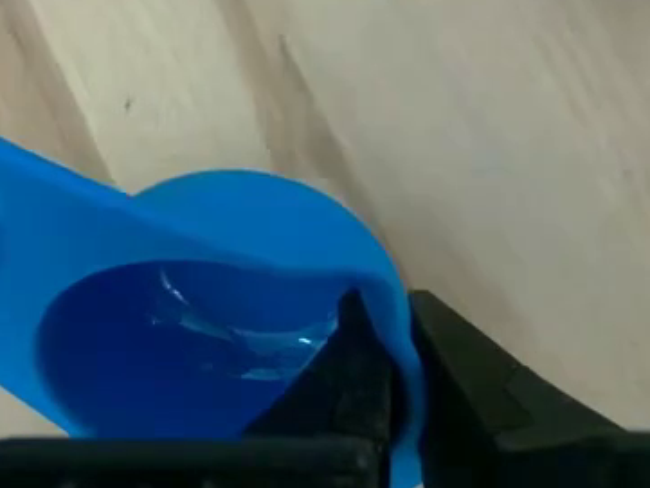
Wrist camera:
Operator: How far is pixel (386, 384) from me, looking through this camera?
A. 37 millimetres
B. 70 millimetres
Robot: B.
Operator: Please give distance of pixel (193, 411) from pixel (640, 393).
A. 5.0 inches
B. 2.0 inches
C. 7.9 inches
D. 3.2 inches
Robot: D.
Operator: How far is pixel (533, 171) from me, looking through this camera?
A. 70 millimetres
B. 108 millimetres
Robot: B.
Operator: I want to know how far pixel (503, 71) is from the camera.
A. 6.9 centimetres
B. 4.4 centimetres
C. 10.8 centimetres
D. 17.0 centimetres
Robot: C.
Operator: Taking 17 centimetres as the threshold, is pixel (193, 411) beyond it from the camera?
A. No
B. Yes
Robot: A.
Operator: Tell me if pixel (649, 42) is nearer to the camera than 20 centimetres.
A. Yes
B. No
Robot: A.
